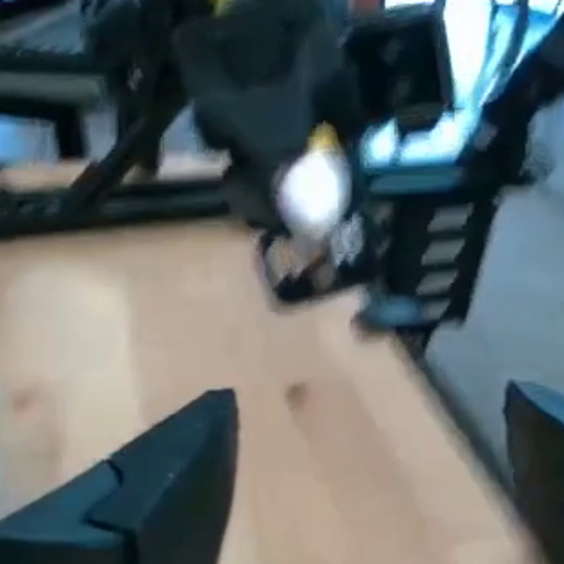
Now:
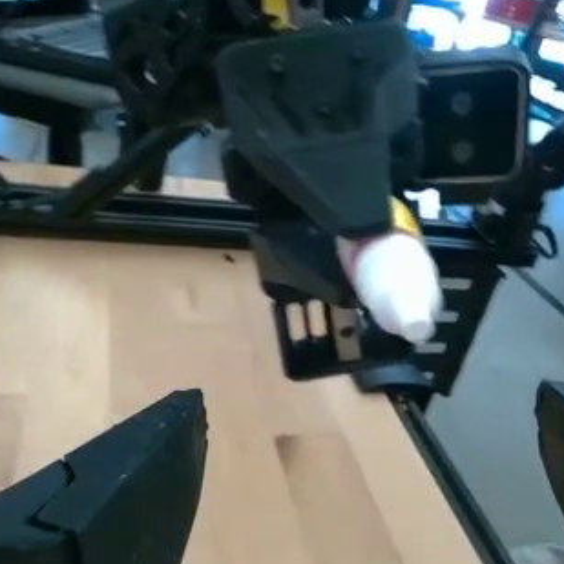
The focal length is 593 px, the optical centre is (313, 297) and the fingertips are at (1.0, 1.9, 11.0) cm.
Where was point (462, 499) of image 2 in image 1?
[467, 428]
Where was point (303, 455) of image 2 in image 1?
[313, 399]
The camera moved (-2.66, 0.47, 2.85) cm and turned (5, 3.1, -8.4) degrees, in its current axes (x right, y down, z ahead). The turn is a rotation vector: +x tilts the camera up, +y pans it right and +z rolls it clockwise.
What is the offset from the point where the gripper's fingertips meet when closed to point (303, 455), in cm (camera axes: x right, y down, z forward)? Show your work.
Match in image 1: (313, 399)
Lens distortion: small
With the camera's turn undone = (313, 399) rotated by (-5, -3.1, 8.4) degrees = (262, 450)
Disparity in x = 262 - 303 = -41 px
Pixels from centre = 262 - 313 = -51 px
Depth = (focal length * move right - pixels from centre * move ahead) / disparity = (593 * (-2.66) - (-51) * 2.85) / (-41) = (-1577.38 - (-145.35)) / (-41) = -1432.03 / (-41) = 34.9 cm
Right of the camera = (x - centre x) * depth / focal length = (303 - 313) * 34.9 / 593 = -0.6 cm
Down from the camera = (y - centre y) * depth / focal length = (455 - 297) * 34.9 / 593 = 9.3 cm
From the fingertips = (right, down, depth) - fingertips = (-0.6, 9.3, 34.9) - (1.0, 1.9, 11.0) = (-1.6, 7.4, 23.9) cm
Would closing now pinch that exact spot? no
